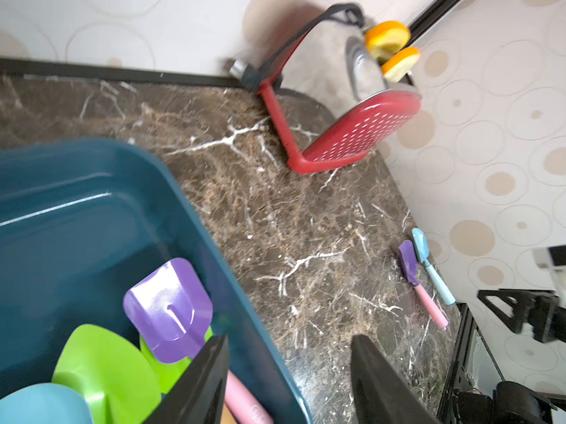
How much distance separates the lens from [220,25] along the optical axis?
1.217 ft

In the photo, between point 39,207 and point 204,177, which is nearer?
point 39,207

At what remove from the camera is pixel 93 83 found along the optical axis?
0.955 ft

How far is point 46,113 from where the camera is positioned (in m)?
0.25

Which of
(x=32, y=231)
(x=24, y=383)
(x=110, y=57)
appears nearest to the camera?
(x=24, y=383)

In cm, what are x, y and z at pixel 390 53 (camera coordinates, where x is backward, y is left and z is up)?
(-38.1, -17.4, 24.1)

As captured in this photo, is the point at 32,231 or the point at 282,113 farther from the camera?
the point at 282,113

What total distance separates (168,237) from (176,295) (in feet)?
0.20

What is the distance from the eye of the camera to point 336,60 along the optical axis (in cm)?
34.3

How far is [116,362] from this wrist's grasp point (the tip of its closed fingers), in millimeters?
196

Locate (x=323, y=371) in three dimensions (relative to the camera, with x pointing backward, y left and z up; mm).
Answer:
(-347, -60, -219)

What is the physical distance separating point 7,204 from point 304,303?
34.2 cm

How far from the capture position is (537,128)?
0.53 meters

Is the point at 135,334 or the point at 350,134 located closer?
the point at 135,334

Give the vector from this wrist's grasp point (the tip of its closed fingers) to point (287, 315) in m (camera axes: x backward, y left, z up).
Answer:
(-0.248, -0.004, -0.090)

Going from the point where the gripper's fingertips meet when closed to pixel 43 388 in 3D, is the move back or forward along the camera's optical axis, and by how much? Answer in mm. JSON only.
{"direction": "forward", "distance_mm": 79}

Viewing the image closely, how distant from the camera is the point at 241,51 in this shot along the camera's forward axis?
0.43 meters

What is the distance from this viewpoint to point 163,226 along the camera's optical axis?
26.7cm

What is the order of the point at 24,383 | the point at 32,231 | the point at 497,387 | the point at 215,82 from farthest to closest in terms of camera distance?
the point at 497,387, the point at 215,82, the point at 32,231, the point at 24,383

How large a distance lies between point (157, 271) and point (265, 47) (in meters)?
0.42

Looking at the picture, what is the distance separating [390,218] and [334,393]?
0.42 metres

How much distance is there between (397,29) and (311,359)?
0.47 m

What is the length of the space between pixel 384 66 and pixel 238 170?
26.5cm

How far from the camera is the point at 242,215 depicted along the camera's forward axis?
0.35 meters

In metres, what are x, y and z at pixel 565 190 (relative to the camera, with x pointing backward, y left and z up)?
(-0.530, -0.650, 0.047)

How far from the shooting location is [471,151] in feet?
2.05

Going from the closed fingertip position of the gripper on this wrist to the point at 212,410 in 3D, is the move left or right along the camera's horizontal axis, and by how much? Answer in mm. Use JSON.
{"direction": "left", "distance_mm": 26}
